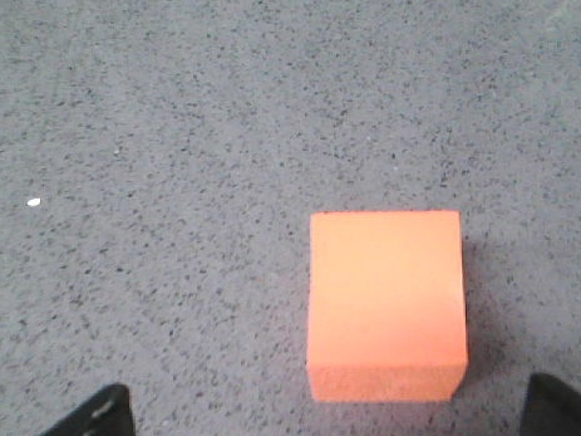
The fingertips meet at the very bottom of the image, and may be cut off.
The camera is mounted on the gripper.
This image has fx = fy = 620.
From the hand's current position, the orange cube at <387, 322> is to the right.
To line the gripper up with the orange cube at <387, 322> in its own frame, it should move 0.7 inches to the right and 1.2 inches down.
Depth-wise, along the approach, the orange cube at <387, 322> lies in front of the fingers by 4.2 inches.
